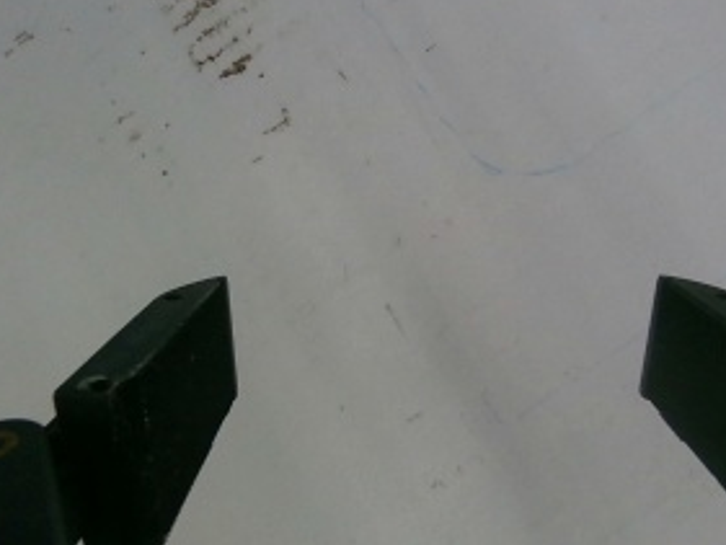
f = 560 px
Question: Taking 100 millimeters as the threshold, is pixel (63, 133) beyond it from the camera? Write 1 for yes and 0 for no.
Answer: 1

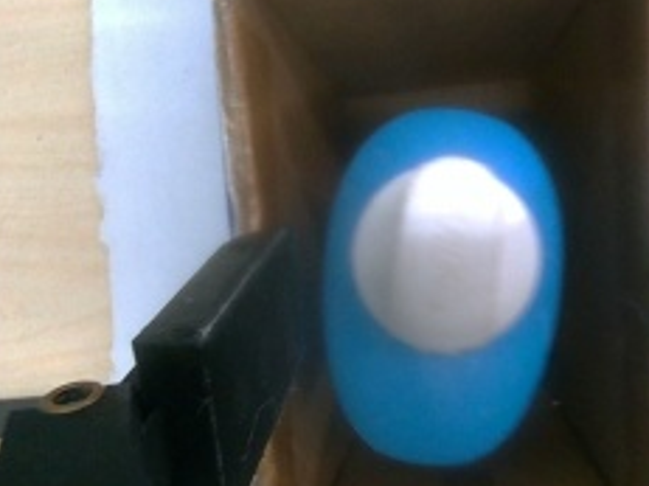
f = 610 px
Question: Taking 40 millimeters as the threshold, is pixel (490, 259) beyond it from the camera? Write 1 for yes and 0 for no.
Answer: 1

